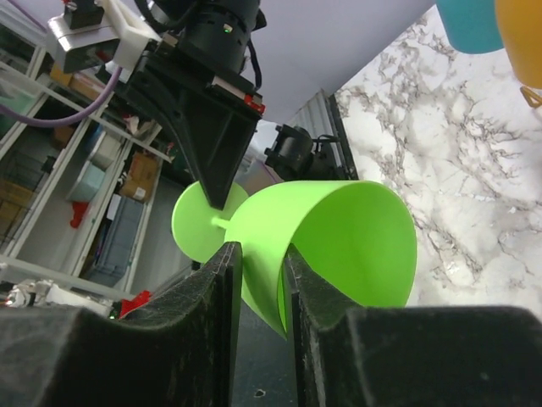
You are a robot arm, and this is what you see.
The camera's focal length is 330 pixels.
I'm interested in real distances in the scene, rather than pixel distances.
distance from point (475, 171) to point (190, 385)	18.9 in
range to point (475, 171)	17.3 in
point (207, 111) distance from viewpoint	10.5 in
